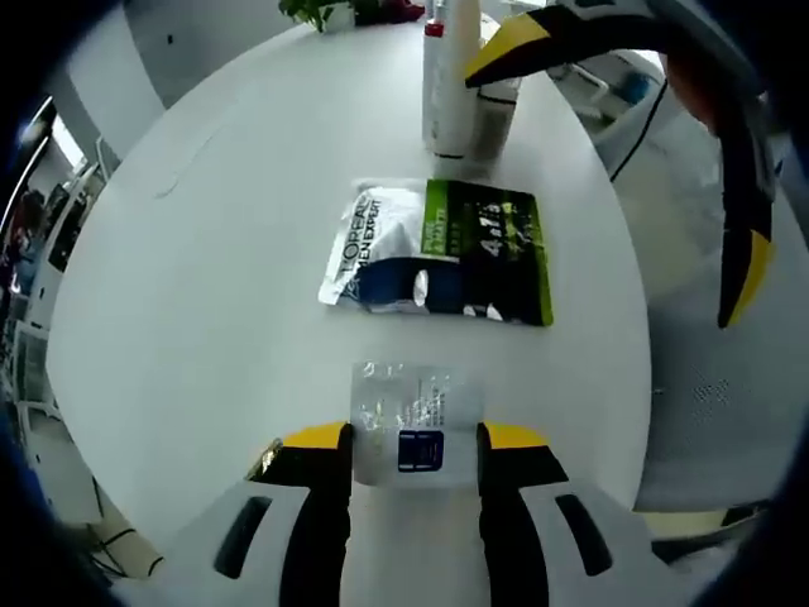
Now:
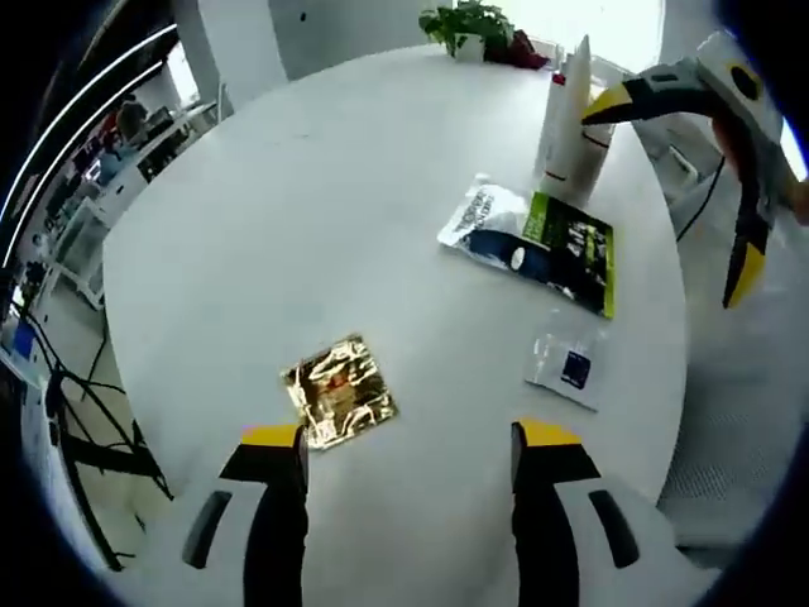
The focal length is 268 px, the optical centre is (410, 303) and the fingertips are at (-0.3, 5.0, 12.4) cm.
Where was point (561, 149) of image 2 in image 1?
[452, 121]
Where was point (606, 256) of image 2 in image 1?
[532, 239]
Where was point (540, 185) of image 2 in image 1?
[433, 168]
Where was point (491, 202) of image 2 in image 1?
[374, 217]
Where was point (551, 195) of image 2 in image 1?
[450, 178]
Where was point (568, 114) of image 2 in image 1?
[454, 72]
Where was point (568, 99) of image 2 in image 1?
[451, 52]
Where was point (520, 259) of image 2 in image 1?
[424, 289]
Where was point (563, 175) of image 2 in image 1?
[458, 152]
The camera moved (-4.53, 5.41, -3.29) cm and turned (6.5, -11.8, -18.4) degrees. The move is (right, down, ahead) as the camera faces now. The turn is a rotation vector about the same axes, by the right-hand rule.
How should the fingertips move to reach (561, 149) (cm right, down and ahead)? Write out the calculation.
Match in image 1: (452, 121)
Lens distortion: too large to triangulate
Depth ≈ 18.4 cm
Right of the camera ≈ 13.7 cm
Down from the camera ≈ -13.8 cm
Offset = (right, down, depth) − fingertips = (13.7, -13.8, 18.4) − (-0.3, 5.0, 12.4) = (14.0, -18.8, 6.0) cm
Would the fingertips close on that exact spot? no
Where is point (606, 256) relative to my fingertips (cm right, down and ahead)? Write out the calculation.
Match in image 1: (532, 239)
Lens distortion: too large to triangulate
Depth ≈ 20.0 cm
Right of the camera ≈ 18.4 cm
Down from the camera ≈ -4.4 cm
Offset = (right, down, depth) − fingertips = (18.4, -4.4, 20.0) − (-0.3, 5.0, 12.4) = (18.7, -9.4, 7.6) cm
Would the fingertips close on that exact spot? no
